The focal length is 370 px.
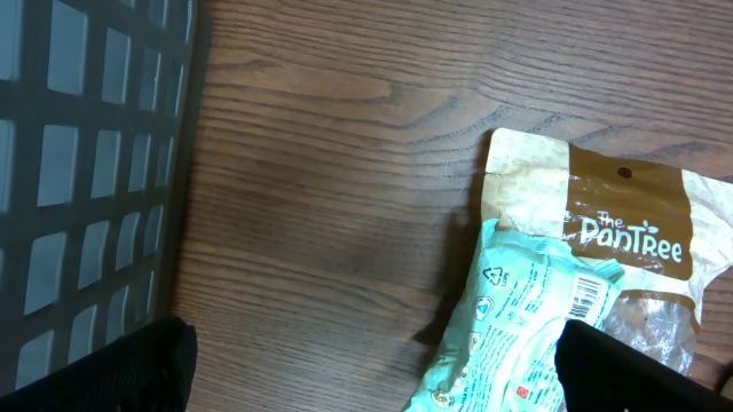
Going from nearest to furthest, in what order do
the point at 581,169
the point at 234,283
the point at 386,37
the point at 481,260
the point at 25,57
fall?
the point at 25,57
the point at 481,260
the point at 581,169
the point at 386,37
the point at 234,283

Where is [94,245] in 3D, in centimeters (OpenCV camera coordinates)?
(-10.8, 1.5, 14.6)

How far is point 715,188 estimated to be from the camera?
0.213 m

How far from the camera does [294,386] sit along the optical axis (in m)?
0.252

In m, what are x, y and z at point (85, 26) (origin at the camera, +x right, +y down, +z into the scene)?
(-0.090, -0.058, 0.117)

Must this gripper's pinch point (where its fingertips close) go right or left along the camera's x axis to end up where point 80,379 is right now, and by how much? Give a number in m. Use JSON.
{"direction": "left", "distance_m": 0.050}

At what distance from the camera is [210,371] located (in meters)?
0.254

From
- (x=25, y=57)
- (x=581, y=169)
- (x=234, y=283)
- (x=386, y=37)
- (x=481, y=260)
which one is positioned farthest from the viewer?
(x=234, y=283)

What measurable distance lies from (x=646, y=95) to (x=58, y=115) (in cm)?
28.0

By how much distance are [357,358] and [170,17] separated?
0.218 meters

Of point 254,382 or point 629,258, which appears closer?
point 629,258

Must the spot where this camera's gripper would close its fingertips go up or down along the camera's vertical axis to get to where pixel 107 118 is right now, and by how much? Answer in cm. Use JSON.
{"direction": "up", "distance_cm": 6.7}

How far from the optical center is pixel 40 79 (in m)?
0.105

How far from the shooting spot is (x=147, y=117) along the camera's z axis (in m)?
0.164

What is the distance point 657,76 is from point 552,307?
151 mm

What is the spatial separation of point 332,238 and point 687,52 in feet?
0.769

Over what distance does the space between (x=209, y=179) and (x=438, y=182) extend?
146 millimetres

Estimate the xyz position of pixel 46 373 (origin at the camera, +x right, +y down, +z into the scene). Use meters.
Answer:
(-0.116, 0.060, 0.133)

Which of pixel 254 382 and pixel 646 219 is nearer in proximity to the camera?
pixel 646 219

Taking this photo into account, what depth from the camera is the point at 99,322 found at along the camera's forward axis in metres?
0.161

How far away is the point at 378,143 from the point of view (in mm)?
229

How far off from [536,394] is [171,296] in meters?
0.231

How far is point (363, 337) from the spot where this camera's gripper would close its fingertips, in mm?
158

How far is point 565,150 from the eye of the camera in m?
0.206

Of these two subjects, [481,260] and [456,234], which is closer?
[481,260]

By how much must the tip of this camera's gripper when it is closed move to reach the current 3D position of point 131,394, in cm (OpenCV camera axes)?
(-4.9, 0.6, -1.7)

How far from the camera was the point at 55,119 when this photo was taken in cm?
11.4
